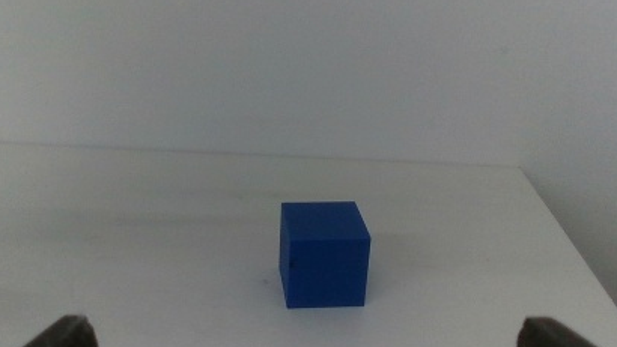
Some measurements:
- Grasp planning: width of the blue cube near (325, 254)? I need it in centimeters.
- 5.5 cm
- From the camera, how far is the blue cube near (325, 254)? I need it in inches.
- 16.3 in
